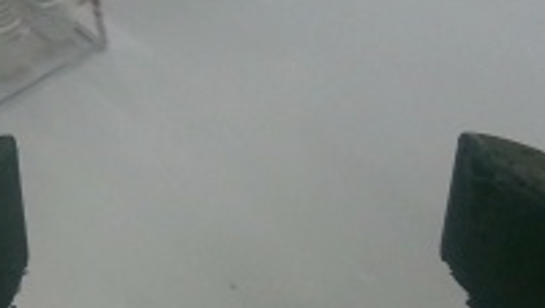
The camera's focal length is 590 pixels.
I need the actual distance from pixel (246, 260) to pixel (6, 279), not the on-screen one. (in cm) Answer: Straight line: 12.5 cm.
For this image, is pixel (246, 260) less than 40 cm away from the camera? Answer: yep
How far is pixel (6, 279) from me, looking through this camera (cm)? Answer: The depth is 8.6 cm.
